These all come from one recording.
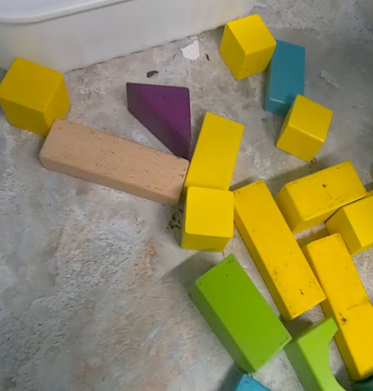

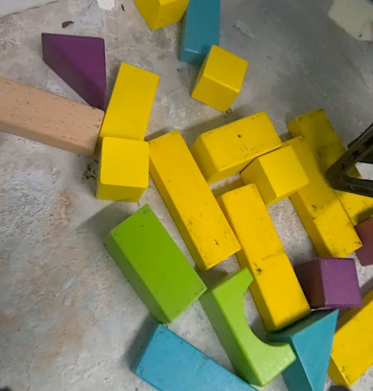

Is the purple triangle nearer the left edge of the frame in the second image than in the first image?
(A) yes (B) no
(A)
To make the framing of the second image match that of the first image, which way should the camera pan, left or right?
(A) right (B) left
(B)
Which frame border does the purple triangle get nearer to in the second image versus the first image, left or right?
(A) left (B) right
(A)
